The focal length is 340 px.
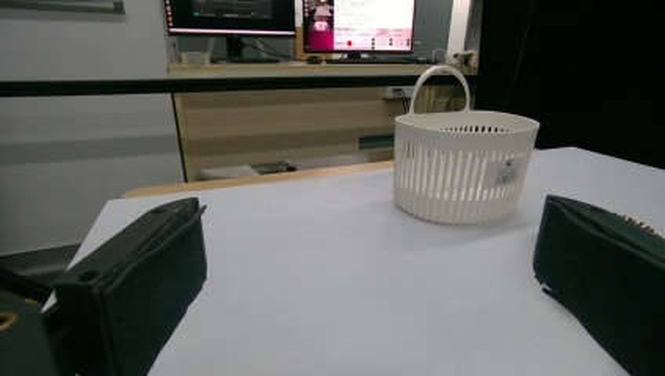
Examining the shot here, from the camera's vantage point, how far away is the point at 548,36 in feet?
3.729

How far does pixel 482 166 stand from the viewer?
12.90 inches

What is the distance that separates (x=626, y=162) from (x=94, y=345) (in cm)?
74.7

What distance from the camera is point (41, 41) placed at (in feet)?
3.500

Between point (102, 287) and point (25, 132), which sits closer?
point (102, 287)

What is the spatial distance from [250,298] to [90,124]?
1281 mm

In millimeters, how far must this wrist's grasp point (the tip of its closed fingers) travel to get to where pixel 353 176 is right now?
390

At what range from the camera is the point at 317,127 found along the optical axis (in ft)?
5.095

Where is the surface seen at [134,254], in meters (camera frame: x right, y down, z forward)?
(-0.036, 0.012, 0.062)

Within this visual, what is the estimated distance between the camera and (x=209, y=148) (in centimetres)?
141.4

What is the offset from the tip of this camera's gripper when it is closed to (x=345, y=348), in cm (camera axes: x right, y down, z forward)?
(-0.2, 9.0, 9.3)

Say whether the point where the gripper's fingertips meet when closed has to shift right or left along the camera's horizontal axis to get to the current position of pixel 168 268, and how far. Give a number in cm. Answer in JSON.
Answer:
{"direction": "left", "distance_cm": 4.4}

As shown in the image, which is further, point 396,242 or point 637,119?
point 637,119

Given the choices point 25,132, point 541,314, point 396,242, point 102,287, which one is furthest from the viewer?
point 25,132

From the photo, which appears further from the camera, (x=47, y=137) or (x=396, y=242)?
(x=47, y=137)

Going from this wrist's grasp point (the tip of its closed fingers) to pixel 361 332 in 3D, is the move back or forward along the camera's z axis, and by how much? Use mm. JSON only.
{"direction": "forward", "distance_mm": 106}

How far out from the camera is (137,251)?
0.205 ft

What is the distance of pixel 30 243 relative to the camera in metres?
1.256

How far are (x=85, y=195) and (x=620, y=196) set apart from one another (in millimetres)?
1545

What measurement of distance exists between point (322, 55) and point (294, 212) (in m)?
1.557

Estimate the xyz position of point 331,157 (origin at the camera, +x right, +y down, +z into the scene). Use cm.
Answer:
(-0.7, -14.8, 164.0)

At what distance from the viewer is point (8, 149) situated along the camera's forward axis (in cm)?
113.5

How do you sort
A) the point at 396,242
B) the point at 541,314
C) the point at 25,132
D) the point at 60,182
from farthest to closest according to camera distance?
the point at 60,182
the point at 25,132
the point at 396,242
the point at 541,314

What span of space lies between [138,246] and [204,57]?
4.614 ft

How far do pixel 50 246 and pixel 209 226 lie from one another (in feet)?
4.409

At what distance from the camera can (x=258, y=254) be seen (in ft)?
1.001

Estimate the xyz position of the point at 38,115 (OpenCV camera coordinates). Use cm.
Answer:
(-99.0, -24.6, 113.4)
